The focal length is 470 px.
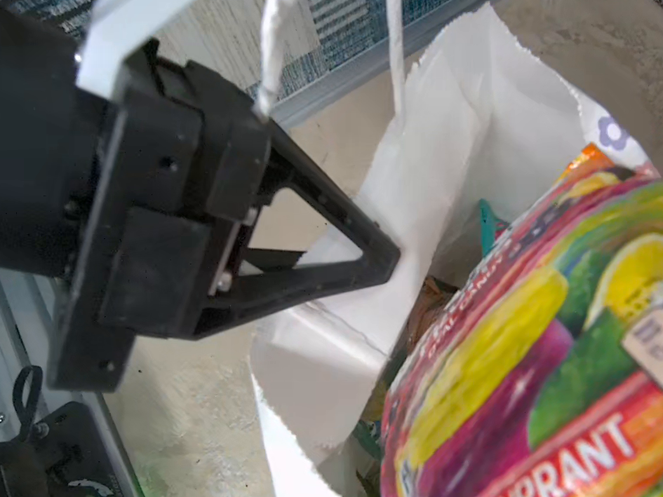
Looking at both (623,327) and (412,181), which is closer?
(623,327)

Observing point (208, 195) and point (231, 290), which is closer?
point (208, 195)

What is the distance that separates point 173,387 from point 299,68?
0.373 meters

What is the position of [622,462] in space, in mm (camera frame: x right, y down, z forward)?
(40, 27, 56)

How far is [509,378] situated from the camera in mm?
80

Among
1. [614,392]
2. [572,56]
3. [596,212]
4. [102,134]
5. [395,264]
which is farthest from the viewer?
[572,56]

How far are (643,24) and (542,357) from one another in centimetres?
59.3

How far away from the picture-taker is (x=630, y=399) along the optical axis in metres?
0.059

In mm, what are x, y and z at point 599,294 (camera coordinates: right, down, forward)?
(47, 7, 75)

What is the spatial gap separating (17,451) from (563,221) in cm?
38.0

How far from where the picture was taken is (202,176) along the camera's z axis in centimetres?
12.1

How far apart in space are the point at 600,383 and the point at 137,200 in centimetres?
10.0

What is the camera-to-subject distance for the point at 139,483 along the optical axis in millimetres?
433

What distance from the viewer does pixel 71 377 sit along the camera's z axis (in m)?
0.121

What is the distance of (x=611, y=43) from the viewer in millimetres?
502

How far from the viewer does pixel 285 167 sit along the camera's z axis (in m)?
0.147

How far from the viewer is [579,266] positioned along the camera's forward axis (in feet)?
0.272
